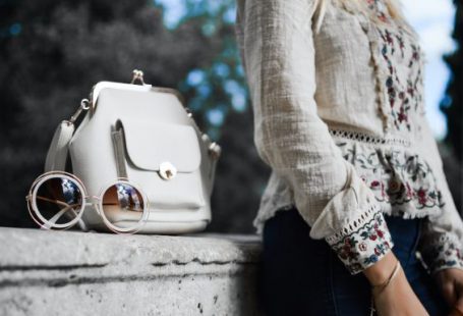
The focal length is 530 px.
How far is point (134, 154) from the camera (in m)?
0.894
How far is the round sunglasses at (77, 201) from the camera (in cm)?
80.5
